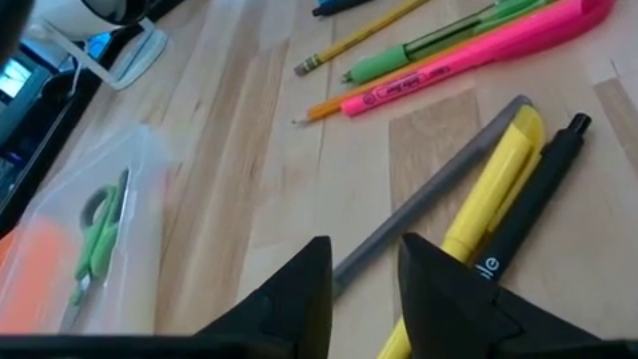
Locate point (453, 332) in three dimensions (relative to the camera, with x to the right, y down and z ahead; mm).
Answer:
(22, 25, 71)

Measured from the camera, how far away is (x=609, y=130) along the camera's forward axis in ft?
0.500

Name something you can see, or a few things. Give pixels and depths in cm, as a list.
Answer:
- yellow pencil (406,3): 27.4 cm
- grey pencil (434,190): 17.9 cm
- black pen (539,196): 14.7 cm
- green pen (473,23): 22.0 cm
- pink pen (485,50): 20.2 cm
- yellow pen (485,190): 15.7 cm

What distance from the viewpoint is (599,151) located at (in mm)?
150

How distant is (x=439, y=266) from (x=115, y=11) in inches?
21.87

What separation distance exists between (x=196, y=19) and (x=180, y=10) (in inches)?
3.85

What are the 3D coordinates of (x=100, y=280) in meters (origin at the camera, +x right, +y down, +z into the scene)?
(-0.148, 0.069, 0.295)

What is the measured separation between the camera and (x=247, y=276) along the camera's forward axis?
22.2 centimetres

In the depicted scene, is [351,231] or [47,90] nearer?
[351,231]

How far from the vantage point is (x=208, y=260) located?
250 millimetres

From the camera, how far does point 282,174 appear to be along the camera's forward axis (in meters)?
0.256

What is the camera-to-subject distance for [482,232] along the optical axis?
0.154 m

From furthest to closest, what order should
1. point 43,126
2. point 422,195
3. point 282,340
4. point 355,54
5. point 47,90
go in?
1. point 43,126
2. point 47,90
3. point 355,54
4. point 422,195
5. point 282,340

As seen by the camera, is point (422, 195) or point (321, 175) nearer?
point (422, 195)

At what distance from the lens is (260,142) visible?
0.291 meters

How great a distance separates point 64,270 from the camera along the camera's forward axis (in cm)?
33.7

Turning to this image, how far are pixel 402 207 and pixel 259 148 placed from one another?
13.2cm

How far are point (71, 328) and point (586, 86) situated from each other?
320mm
